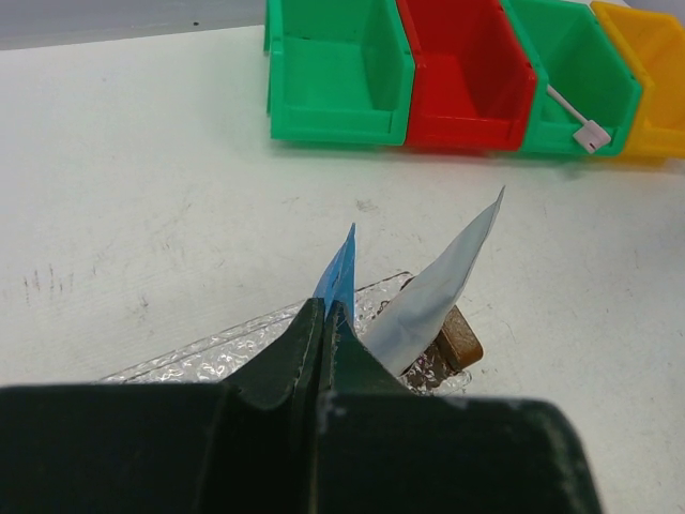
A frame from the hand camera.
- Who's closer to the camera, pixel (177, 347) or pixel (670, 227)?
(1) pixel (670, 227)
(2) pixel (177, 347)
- (2) pixel (177, 347)
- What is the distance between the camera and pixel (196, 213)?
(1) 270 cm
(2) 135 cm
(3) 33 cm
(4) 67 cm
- (3) 33 cm
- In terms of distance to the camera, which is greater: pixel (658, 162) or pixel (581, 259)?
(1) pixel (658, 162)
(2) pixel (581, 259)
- (1) pixel (658, 162)
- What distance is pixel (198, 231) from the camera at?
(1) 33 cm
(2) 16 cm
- (1) 33 cm
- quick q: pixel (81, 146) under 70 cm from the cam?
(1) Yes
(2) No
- (1) Yes
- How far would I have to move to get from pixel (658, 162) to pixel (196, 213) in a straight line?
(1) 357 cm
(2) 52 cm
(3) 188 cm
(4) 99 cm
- (2) 52 cm
